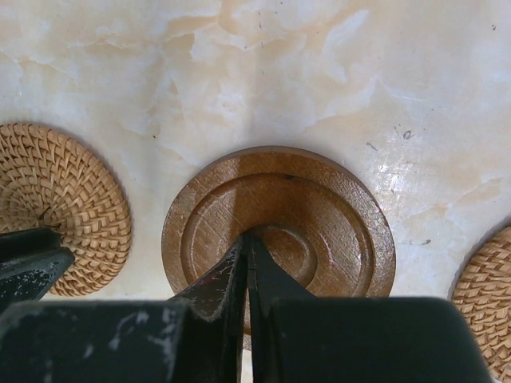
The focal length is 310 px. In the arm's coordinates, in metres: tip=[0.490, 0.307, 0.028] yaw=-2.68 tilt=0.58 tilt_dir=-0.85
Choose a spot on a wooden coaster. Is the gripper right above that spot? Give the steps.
Wooden coaster: at (319, 207)
Where the gripper would land: (249, 231)
Gap right in the image: about 0.033 m
Gap up in the image: about 0.018 m
Image right, in the arm's axes = (cos(yaw), sin(yaw)) = (cos(-2.68), sin(-2.68)) = (-0.895, -0.445)
Image up, in the arm's axes = (-sin(yaw), cos(yaw)) = (0.445, -0.895)
Move = gap right * image right + gap up * image up = 0.033 * (-0.895, -0.445) + 0.018 * (0.445, -0.895) = (-0.022, -0.031) m
Goal = tip + move = (0.490, 0.307) + (-0.022, -0.031) = (0.468, 0.276) m
Distance to move = sqrt((-0.022)^2 + (-0.031)^2) = 0.038 m
Lined up (within 0.02 m)? 0.038 >= 0.02, so no
